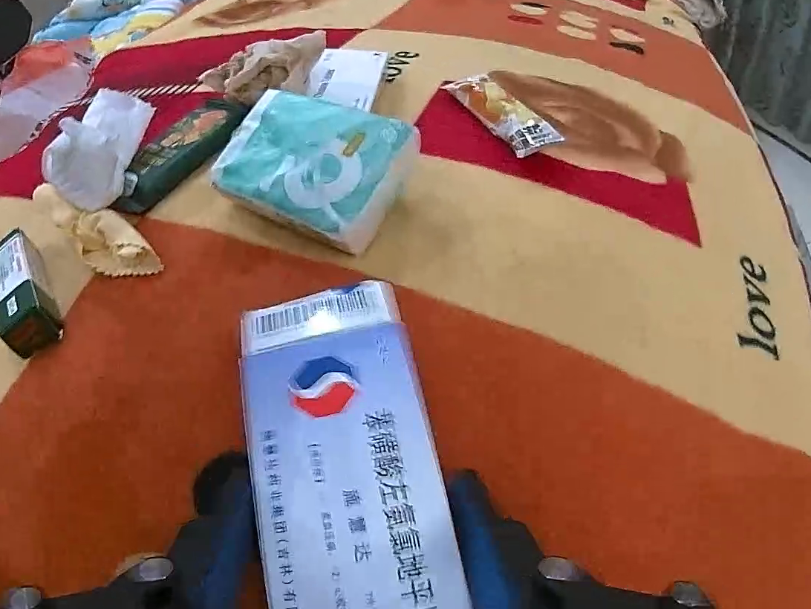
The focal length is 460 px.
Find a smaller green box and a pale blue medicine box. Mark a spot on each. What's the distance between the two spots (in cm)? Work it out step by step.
Smaller green box: pixel (22, 299), depth ≈ 15.9 cm
Pale blue medicine box: pixel (348, 507), depth ≈ 10.5 cm
Gap across the image ≈ 15.1 cm
Depth gap = 15.9 - 10.5 = 5.4 cm
Straight-line distance = sqrt(gap across the image^2 + depth gap^2) = sqrt(15.1^2 + 5.4^2) = 16.0 cm
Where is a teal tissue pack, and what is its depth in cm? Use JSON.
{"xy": [319, 172], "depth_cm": 14.9}
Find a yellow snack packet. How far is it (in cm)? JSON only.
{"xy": [504, 113], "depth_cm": 19.2}
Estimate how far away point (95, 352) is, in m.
0.16
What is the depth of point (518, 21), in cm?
31.0
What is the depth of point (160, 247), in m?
0.19
